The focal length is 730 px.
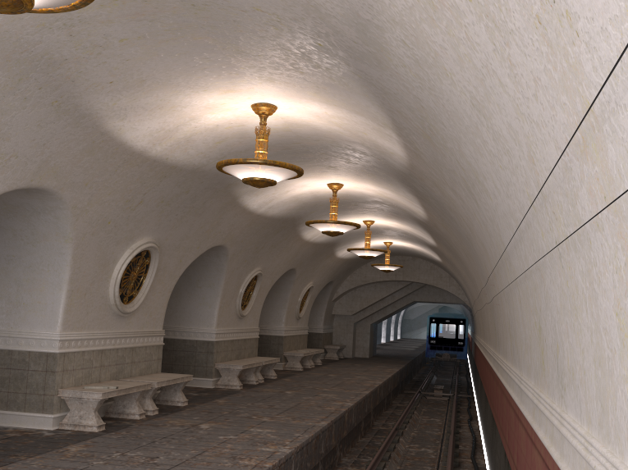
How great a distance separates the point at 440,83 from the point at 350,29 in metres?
1.02

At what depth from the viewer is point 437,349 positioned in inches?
1496

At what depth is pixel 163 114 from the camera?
830 cm

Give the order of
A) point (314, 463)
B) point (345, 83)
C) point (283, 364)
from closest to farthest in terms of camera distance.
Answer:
point (345, 83) → point (314, 463) → point (283, 364)

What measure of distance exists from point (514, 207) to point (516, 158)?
0.78 meters

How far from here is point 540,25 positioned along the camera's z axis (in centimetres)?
209

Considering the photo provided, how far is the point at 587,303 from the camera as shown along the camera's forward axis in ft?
8.44

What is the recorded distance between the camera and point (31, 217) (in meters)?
9.01

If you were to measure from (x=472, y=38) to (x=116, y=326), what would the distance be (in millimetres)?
8984

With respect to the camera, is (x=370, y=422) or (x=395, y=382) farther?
(x=395, y=382)

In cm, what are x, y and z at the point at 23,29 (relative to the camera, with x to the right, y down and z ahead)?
(-228, -161, 588)

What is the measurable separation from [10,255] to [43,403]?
1946 mm

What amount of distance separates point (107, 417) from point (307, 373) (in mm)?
9950

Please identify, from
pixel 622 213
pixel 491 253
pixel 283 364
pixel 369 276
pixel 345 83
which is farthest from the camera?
pixel 369 276

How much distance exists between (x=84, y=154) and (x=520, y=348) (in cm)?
515

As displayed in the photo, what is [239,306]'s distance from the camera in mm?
16492

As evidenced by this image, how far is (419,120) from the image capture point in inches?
239

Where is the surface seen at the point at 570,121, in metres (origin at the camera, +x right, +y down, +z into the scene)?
(0.77, -0.34, 2.16)

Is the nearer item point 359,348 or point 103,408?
point 103,408

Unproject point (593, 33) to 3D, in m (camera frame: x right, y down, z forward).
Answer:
(0.64, -0.46, 1.66)

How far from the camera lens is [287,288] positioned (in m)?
20.9

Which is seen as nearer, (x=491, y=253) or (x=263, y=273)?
(x=491, y=253)

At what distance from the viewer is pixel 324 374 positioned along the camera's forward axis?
20.1 m
